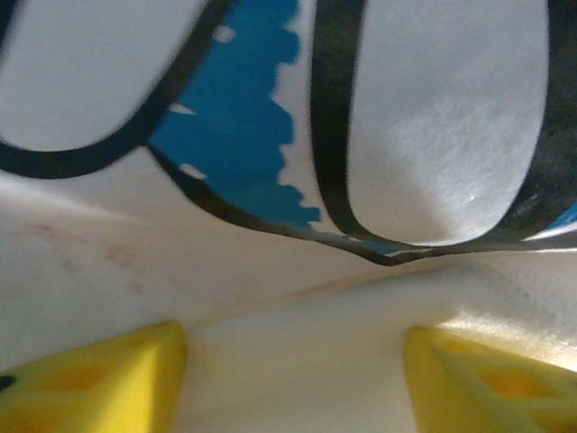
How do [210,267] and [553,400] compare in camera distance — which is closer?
[553,400]

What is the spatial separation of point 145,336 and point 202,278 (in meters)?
0.019

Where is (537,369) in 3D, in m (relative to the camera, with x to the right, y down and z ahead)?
(0.049, 0.030, 0.068)

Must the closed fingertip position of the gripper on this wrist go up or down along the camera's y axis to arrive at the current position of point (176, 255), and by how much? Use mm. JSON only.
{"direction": "up", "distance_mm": 24}

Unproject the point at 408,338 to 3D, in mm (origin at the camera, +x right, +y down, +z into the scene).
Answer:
(31, 31, 90)

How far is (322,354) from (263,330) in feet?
0.055

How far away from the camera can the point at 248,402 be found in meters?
0.095

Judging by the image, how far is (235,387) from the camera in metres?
0.095

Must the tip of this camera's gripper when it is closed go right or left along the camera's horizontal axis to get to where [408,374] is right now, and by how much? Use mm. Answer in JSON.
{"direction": "right", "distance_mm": 30}

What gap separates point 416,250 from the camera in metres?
0.091

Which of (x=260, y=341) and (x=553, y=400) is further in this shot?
(x=260, y=341)

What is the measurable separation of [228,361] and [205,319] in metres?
0.013

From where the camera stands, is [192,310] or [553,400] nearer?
[553,400]

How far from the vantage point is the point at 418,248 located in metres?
0.091

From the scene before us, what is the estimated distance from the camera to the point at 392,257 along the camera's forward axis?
3.69 inches

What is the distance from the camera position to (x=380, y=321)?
9.2 cm

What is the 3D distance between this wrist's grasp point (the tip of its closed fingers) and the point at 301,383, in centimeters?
1.1

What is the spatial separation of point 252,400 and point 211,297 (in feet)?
0.101

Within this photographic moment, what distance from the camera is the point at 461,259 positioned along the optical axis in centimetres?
9.5

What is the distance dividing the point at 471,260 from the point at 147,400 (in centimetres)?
8.6

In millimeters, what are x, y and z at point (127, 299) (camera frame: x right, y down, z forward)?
(-42, 22, 91)

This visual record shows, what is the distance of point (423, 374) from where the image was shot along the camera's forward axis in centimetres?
8.1

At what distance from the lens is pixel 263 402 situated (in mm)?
95

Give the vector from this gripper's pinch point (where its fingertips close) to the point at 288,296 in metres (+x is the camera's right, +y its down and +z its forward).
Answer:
(-0.001, -0.013, 0.002)
